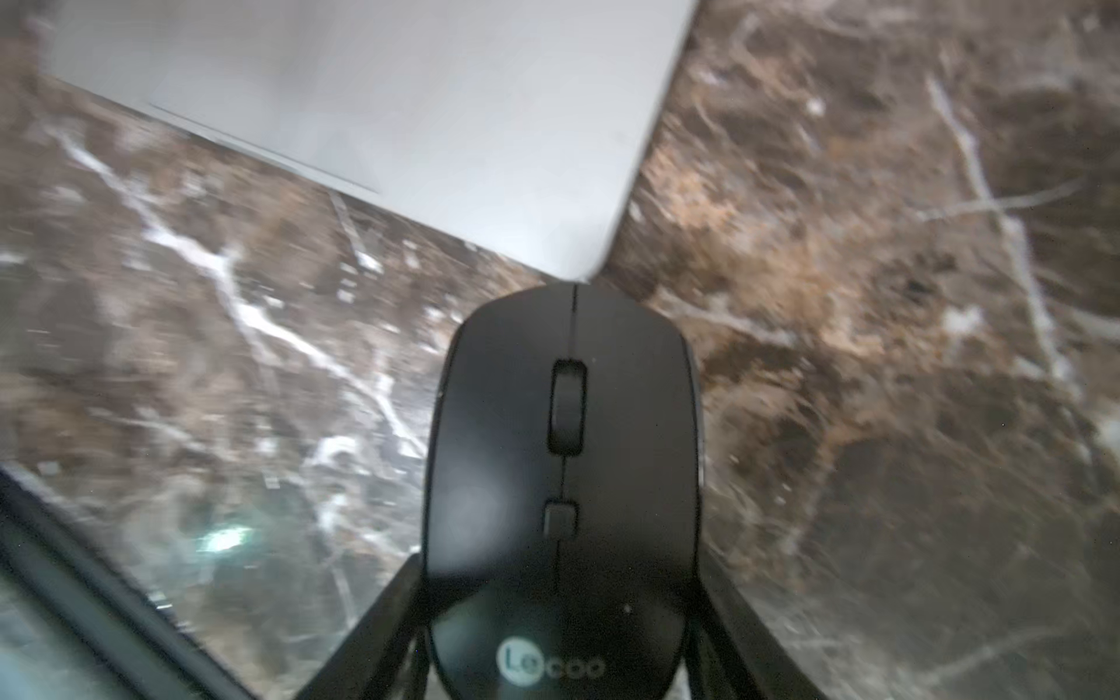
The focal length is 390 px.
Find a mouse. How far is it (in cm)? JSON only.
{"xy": [562, 533], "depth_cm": 7.3}
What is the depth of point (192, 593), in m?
0.189
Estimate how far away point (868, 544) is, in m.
0.111
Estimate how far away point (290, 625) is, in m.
0.172
